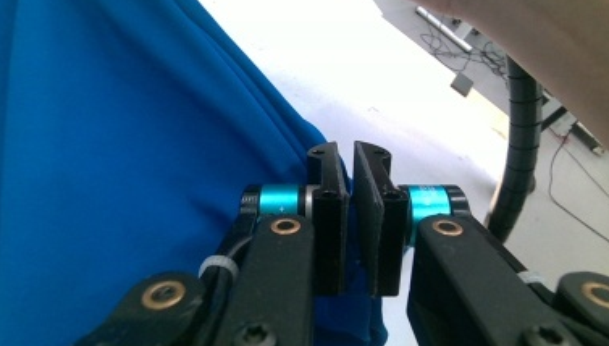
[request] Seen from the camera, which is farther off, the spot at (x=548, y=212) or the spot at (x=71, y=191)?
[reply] spot at (x=548, y=212)
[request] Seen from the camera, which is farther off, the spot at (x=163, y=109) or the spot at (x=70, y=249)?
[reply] spot at (x=163, y=109)
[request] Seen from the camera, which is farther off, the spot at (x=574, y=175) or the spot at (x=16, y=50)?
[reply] spot at (x=574, y=175)
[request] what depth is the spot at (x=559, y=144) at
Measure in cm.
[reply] 205.0
